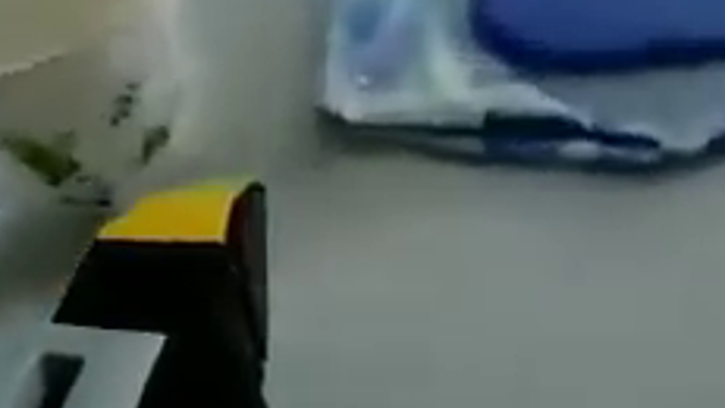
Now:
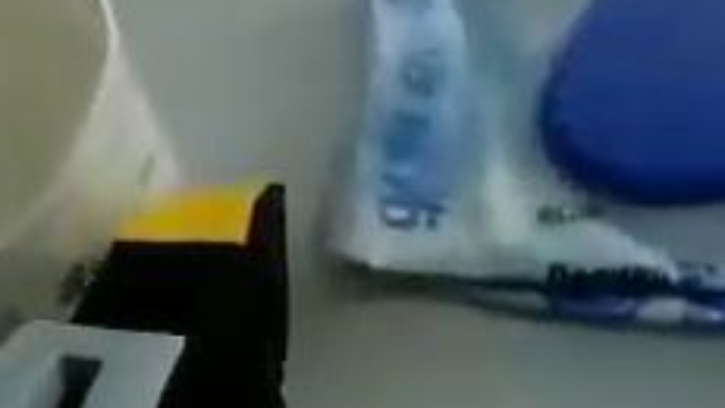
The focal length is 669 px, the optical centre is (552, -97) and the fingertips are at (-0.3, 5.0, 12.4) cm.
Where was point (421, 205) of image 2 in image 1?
[381, 74]
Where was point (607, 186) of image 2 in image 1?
[528, 60]
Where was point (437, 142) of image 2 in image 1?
[391, 28]
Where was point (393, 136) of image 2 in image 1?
[357, 23]
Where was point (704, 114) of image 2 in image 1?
[602, 4]
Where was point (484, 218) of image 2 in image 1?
[432, 82]
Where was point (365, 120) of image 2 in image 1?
[333, 12]
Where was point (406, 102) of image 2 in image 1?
out of view
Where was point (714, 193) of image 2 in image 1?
[616, 64]
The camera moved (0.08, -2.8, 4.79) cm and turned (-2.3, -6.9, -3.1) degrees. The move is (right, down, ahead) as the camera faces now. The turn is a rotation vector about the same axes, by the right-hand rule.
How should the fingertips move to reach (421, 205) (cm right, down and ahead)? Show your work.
Same point in image 1: (381, 74)
Lens distortion: too large to triangulate
Estimated depth ≈ 13.3 cm
Right of the camera ≈ -2.9 cm
Down from the camera ≈ 6.6 cm
Offset = (right, down, depth) − fingertips = (-2.9, 6.6, 13.3) − (-0.3, 5.0, 12.4) = (-2.6, 1.6, 0.9) cm
Between the fingers? maybe
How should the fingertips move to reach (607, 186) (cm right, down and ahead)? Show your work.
Same point in image 1: (528, 60)
Lens distortion: too large to triangulate
Estimated depth ≈ 14.6 cm
Right of the camera ≈ 1.3 cm
Down from the camera ≈ 6.6 cm
Offset = (right, down, depth) − fingertips = (1.3, 6.6, 14.6) − (-0.3, 5.0, 12.4) = (1.6, 1.6, 2.2) cm
Between the fingers? no
